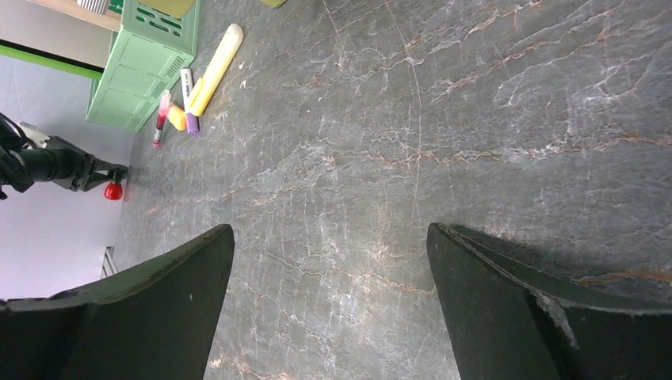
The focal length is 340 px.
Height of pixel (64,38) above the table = 13.8 cm
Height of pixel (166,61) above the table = 2.7 cm
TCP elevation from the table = 3.8 cm
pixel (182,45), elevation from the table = 1.8 cm
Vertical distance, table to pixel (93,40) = 10.7 cm
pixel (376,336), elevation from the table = 0.0 cm
